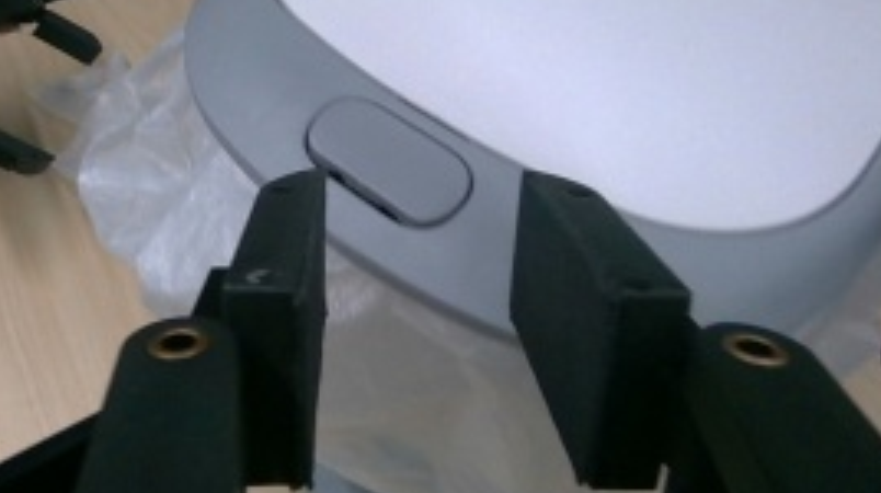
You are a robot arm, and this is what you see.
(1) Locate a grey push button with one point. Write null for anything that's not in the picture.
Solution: (389, 162)
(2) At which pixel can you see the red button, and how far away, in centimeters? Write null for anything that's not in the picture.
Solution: null
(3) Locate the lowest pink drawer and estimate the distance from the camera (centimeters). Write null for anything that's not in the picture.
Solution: null
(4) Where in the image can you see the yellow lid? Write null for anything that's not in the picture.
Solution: null
